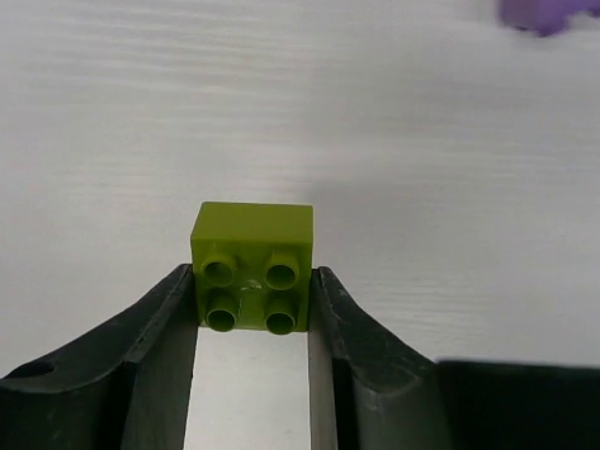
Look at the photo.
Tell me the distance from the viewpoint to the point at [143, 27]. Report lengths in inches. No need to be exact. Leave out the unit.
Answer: 7
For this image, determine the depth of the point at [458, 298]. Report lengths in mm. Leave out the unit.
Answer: 217
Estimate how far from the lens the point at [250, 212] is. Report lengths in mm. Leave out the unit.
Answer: 139
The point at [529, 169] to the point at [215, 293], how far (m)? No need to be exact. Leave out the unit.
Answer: 0.13
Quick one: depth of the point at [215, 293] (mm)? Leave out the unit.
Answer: 135
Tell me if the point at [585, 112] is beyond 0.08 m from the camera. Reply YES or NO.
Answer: YES
